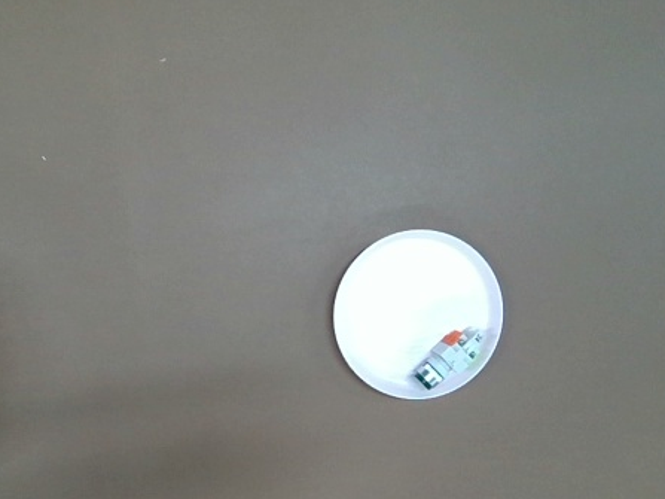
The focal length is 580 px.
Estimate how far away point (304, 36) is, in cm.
60.7
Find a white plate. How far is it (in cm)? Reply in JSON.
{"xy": [420, 285], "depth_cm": 63.2}
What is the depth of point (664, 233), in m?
0.63
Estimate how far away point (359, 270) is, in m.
0.63
